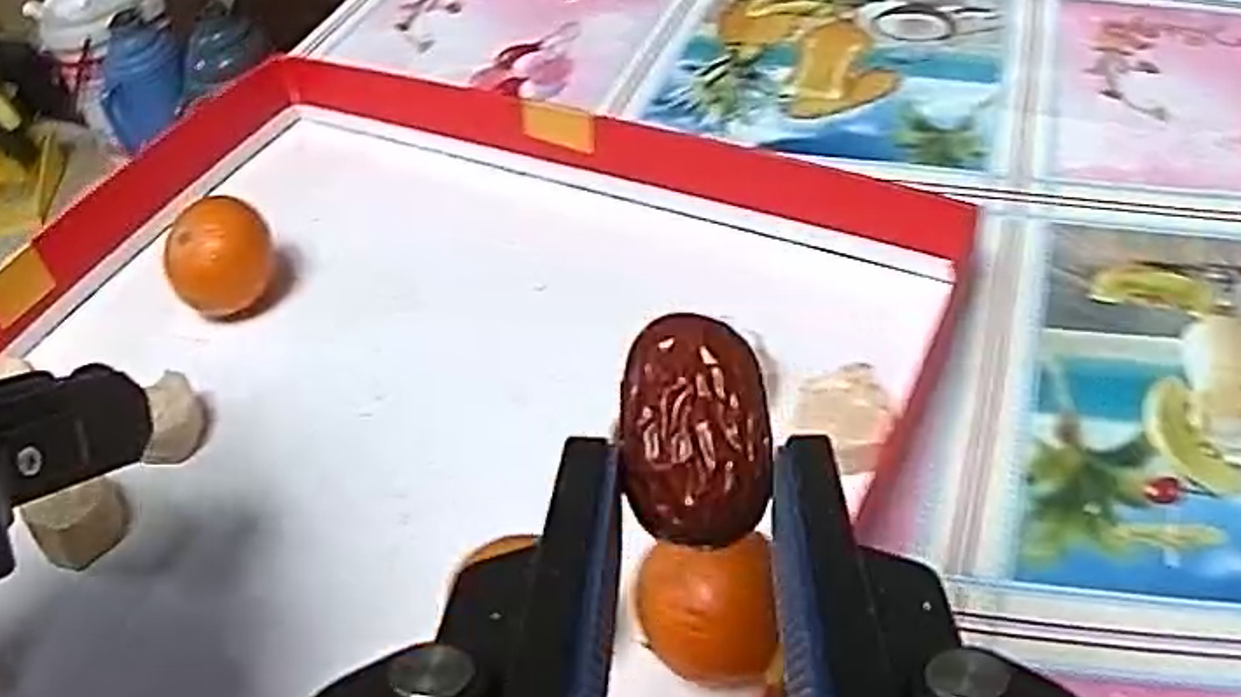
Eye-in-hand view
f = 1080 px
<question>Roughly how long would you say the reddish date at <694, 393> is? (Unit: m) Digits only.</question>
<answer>0.027</answer>
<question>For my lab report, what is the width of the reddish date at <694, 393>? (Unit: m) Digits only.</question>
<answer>0.017</answer>
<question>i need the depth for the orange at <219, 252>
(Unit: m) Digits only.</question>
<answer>0.277</answer>
